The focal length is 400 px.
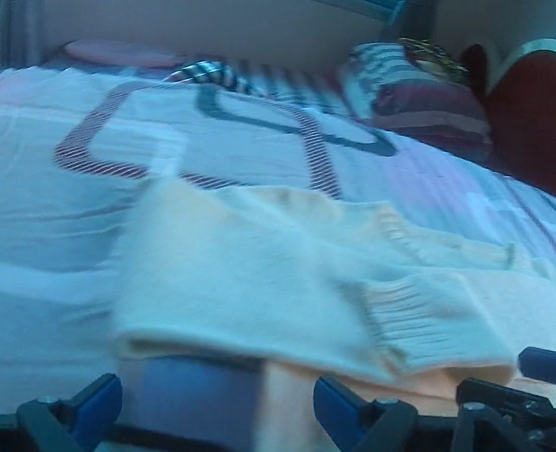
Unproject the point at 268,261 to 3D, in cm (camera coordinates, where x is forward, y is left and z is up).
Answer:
(24.2, 0.6, -2.1)

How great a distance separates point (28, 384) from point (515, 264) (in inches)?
15.94

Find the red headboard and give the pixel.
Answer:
(553, 125)

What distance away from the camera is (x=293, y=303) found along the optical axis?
0.706ft

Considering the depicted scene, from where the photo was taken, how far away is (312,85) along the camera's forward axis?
5.697ft

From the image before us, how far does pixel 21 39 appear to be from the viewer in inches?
60.11

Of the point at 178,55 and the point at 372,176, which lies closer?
the point at 372,176

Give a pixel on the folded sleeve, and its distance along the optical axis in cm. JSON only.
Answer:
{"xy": [256, 287], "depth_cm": 22.0}

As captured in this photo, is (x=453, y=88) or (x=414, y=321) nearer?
(x=414, y=321)

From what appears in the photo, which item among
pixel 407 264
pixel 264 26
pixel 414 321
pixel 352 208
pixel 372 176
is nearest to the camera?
pixel 414 321

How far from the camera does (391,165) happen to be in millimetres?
459

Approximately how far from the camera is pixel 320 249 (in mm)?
267

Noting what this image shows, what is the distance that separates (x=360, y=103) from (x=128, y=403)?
1.541 meters

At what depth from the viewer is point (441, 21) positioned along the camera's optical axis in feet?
5.862

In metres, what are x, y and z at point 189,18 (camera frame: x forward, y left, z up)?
(1.735, 0.385, 1.022)

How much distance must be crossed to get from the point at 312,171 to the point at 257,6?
1.706 m

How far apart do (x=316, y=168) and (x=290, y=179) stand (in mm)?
48

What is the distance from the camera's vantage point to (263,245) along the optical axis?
0.255 m

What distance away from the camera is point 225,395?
168 millimetres
